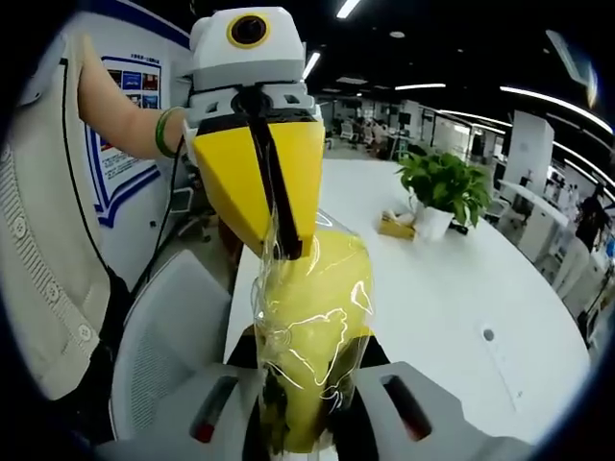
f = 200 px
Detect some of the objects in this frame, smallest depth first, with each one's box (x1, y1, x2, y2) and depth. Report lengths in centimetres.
green potted plant: [397, 153, 490, 239], 51.7 cm
yellow tissue box: [378, 213, 416, 240], 66.3 cm

